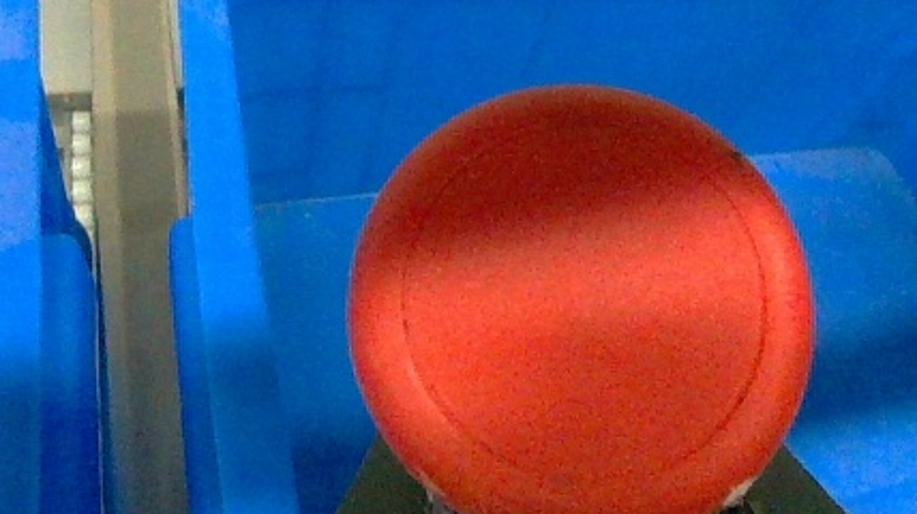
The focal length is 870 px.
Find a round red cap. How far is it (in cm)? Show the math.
Pixel: (583, 315)
Edges: (348, 316), (815, 316)
Span in the image = 815 - 348 = 467 px
Physical span ~ 3.6 cm
Depth = focal length * physical span / span in the image = 870 * 3.6 / 467 = 6.7 cm
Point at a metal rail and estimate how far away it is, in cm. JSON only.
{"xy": [125, 185], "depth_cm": 40.3}
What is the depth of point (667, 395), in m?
0.065
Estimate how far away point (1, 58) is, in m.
0.237
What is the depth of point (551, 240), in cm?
6.7
